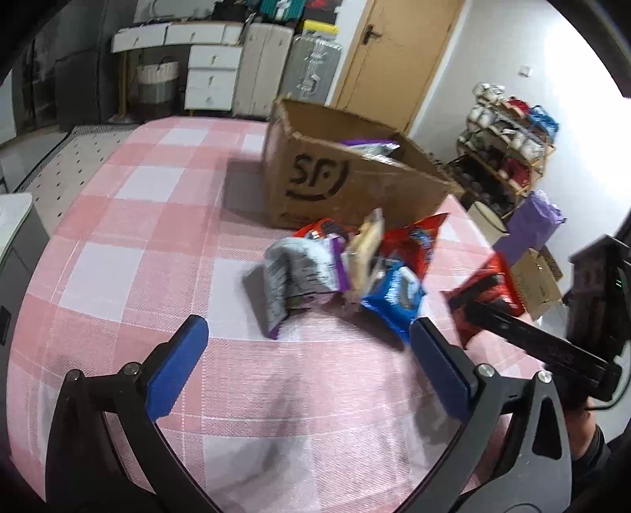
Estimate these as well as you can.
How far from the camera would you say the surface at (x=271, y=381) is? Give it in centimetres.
~18.2 centimetres
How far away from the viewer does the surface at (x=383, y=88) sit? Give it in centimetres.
~245.7 centimetres
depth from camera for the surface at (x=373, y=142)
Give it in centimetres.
~38.4 centimetres
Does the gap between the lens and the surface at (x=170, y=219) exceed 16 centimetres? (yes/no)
yes
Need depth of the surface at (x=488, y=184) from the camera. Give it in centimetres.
~171.2 centimetres
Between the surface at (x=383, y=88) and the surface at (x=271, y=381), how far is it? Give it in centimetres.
~325.3 centimetres
